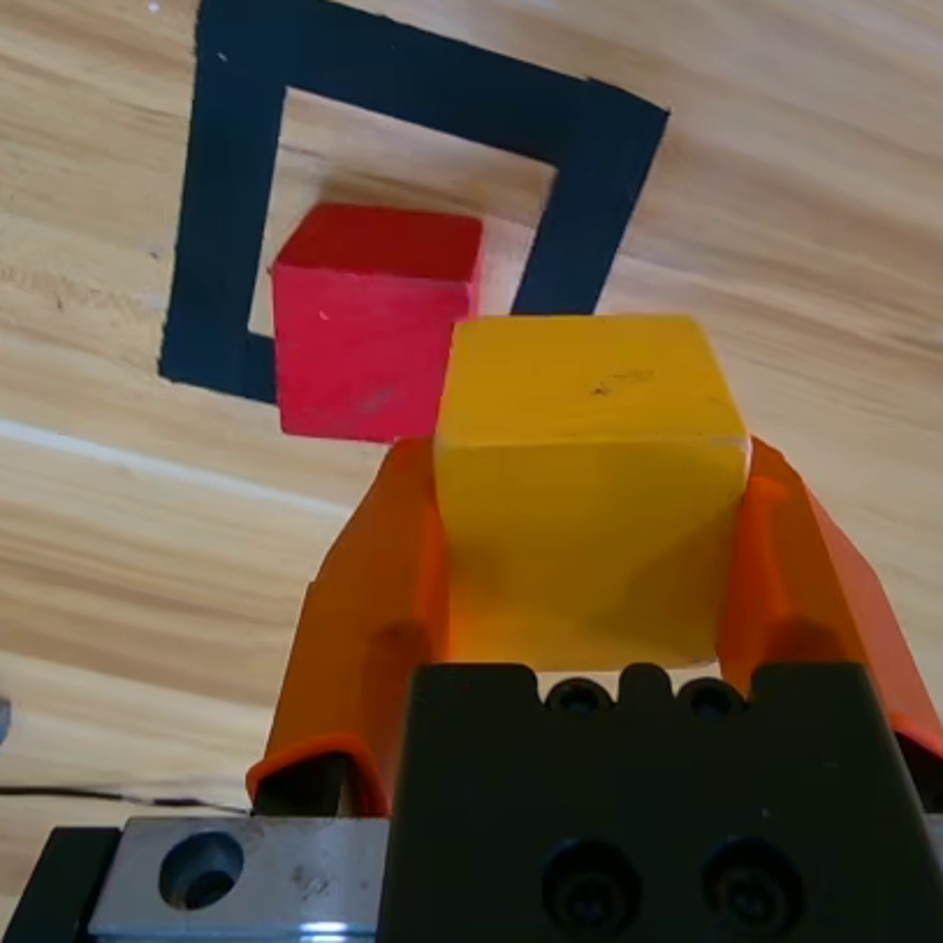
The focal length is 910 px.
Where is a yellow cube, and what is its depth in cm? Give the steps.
Location: (591, 441)
Edge pixels: (439, 493), (740, 493)
Apparent size = 740 - 439 = 301 px
Actual size: about 4.0 cm
Depth = focal length * actual size / apparent size = 910 * 4.0 / 301 = 12.1 cm
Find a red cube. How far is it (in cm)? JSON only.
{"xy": [374, 281], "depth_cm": 17.9}
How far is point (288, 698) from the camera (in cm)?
9.4
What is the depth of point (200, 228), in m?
0.216
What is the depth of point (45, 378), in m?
0.238
